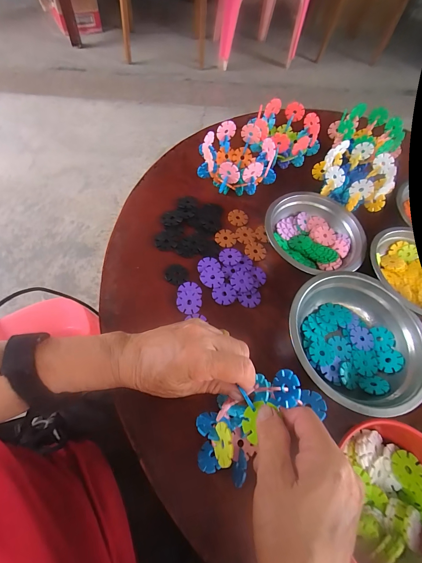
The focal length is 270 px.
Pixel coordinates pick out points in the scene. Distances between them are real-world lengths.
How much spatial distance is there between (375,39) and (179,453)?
2.241 metres

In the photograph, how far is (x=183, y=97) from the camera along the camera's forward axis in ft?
4.770

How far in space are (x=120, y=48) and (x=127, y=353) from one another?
193.3cm

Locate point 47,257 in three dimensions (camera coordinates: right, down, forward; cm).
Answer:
(-58.0, -8.4, 95.3)

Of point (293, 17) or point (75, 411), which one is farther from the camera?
point (293, 17)

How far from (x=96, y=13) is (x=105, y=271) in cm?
189.9

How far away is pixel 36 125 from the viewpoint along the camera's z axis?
1258 mm

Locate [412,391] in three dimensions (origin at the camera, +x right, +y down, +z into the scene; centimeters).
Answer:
(21.7, 11.9, 28.8)

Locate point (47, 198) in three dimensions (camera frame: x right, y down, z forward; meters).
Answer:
(-0.641, -0.326, 1.047)

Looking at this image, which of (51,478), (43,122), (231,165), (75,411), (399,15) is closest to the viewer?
(51,478)

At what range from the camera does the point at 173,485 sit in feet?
0.866

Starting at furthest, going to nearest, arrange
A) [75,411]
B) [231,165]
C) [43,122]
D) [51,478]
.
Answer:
[43,122]
[231,165]
[75,411]
[51,478]

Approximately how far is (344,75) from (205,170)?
175.9 cm

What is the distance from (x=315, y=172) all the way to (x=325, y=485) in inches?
16.62

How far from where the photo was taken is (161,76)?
1.470 m

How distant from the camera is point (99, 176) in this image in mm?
1112

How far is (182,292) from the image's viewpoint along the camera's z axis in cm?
36.0

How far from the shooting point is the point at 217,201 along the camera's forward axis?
0.441 metres

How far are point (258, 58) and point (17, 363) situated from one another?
1984 mm

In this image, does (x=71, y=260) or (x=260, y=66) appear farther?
(x=260, y=66)

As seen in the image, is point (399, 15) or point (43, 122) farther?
point (399, 15)

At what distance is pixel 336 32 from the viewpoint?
152.9cm

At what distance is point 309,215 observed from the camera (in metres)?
0.424
